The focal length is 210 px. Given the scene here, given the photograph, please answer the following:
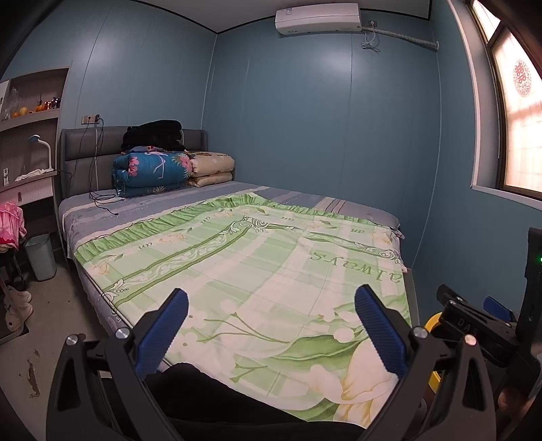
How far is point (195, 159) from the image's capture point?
1.780 meters

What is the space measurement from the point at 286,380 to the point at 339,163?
71.79 inches

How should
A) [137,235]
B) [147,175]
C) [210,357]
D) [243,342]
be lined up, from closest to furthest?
1. [210,357]
2. [243,342]
3. [137,235]
4. [147,175]

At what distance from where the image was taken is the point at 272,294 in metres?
0.507

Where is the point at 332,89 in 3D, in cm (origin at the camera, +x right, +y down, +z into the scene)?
(57.5, -133.0, 158.2)

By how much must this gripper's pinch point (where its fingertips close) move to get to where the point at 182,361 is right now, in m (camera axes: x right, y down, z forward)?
(-0.149, 0.186, 0.148)

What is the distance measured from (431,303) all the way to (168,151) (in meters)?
2.229

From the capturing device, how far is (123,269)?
1.645 feet

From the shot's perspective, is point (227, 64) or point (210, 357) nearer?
point (210, 357)

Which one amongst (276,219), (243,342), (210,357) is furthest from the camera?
(276,219)

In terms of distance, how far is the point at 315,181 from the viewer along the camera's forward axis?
193.2cm

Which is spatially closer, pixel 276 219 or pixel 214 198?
pixel 276 219

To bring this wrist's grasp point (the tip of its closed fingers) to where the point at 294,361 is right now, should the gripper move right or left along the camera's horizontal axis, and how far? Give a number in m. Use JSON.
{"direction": "right", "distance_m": 0.041}

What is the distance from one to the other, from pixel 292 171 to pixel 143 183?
1.375 m

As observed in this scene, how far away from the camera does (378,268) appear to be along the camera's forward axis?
0.656 metres

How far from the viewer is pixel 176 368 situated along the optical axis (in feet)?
0.797

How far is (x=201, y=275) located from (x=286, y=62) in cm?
225.9

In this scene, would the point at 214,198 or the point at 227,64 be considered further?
the point at 227,64

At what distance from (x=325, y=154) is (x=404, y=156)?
74.4cm

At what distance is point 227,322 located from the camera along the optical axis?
392 millimetres

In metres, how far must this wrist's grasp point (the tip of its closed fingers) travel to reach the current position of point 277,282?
0.451

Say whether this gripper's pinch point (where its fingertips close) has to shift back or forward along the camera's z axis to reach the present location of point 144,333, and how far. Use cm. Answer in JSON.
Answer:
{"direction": "back", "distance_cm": 5.7}

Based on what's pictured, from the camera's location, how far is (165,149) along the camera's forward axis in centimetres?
150.3

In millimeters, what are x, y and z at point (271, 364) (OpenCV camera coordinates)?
(1, 228, 305)

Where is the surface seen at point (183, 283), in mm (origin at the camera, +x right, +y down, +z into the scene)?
(-233, 138, 505)

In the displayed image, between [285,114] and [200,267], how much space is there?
1.853 m

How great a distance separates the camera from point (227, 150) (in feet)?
7.657
